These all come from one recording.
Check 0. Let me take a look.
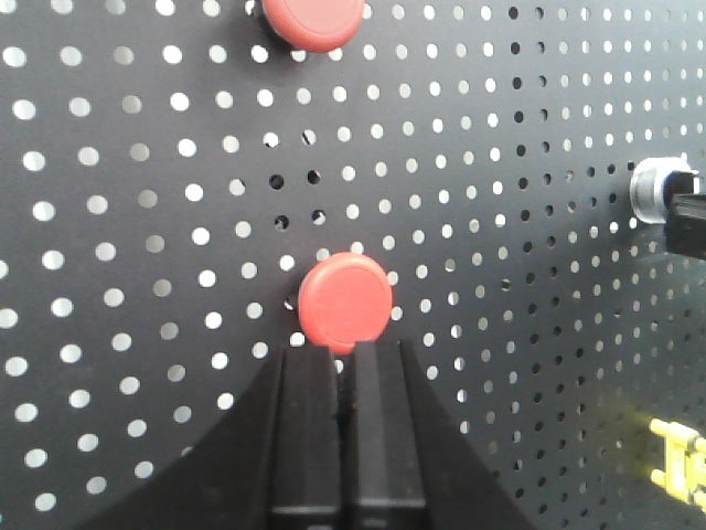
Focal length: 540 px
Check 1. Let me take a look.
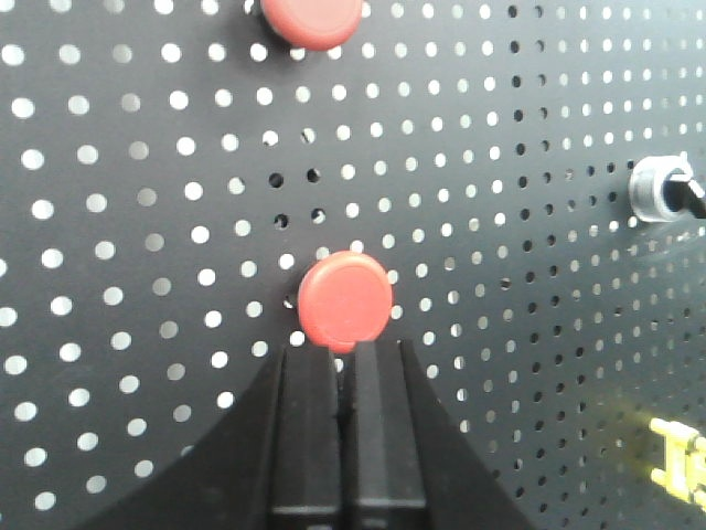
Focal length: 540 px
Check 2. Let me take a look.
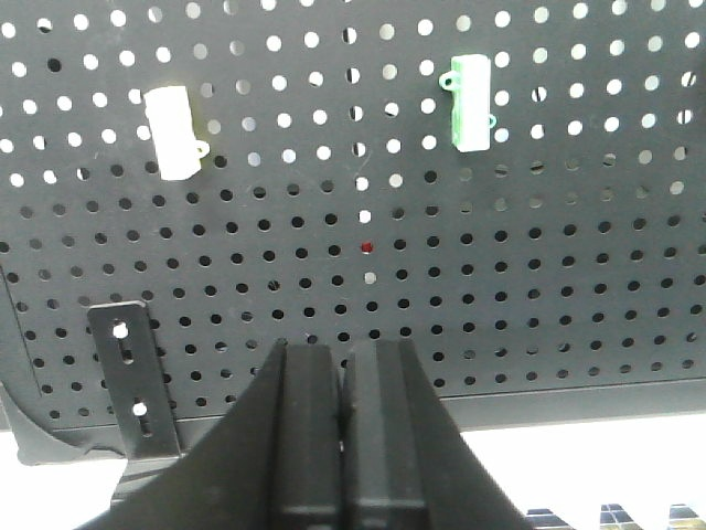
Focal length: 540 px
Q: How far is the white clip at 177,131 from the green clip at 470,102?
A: ~12.4 cm
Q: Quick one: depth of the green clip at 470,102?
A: ~22.5 cm
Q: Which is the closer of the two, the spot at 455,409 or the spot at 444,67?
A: the spot at 444,67
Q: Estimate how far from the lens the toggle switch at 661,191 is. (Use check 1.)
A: ~29.1 cm
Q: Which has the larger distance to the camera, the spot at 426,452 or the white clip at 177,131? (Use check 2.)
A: the white clip at 177,131
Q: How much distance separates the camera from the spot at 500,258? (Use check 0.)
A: ~26.8 cm
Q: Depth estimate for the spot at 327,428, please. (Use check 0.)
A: ~8.7 cm
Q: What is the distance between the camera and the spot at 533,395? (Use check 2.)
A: ~29.2 cm
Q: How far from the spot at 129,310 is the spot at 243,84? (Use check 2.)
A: ~12.6 cm
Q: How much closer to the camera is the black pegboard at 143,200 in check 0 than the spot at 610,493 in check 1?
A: 12.5 cm
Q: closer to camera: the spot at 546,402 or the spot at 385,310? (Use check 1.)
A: the spot at 385,310
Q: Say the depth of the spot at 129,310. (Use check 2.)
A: ~27.3 cm
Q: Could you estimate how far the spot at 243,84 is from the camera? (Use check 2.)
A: ~24.1 cm
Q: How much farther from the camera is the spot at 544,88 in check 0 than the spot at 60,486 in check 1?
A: 8.1 cm
